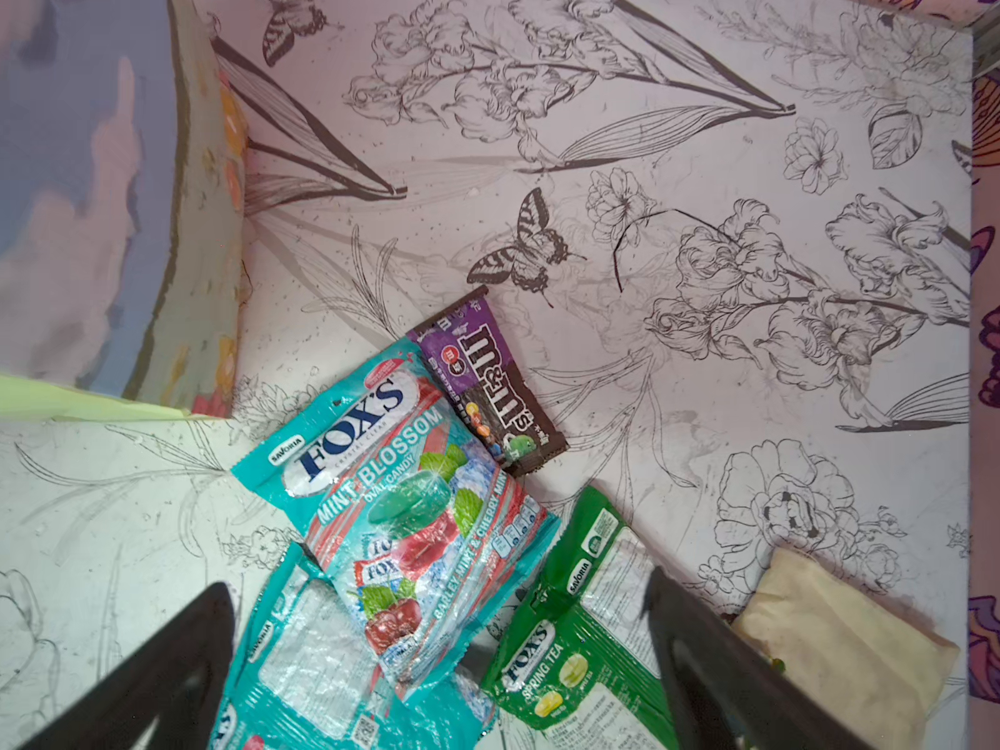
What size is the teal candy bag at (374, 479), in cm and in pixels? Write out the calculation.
Physical span: about 16.5 cm
Opposite edges: (312, 403), (488, 620)
Span in pixels = sqrt((488 - 312)^2 + (620 - 403)^2) = 279 px
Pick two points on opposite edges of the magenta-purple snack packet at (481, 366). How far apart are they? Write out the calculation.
Physical span: about 11.9 cm
Opposite edges: (445, 309), (543, 464)
Span in pixels = sqrt((543 - 445)^2 + (464 - 309)^2) = 183 px
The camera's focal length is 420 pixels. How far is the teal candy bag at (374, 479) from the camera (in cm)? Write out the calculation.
Distance = focal length * physical span / span in pixels = 420 * 16.5 / 279 = 24.8 cm
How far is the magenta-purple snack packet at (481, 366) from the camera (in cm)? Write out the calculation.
Distance = focal length * physical span / span in pixels = 420 * 11.9 / 183 = 27.3 cm
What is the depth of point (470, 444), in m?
0.271
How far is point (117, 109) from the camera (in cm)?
13.2
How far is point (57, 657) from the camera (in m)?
0.259
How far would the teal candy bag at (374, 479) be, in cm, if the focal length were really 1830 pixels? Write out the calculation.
Distance = focal length * physical span / span in pixels = 1830 * 16.5 / 279 = 108.2 cm
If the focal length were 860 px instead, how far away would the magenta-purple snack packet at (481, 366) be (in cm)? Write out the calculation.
Distance = focal length * physical span / span in pixels = 860 * 11.9 / 183 = 55.9 cm
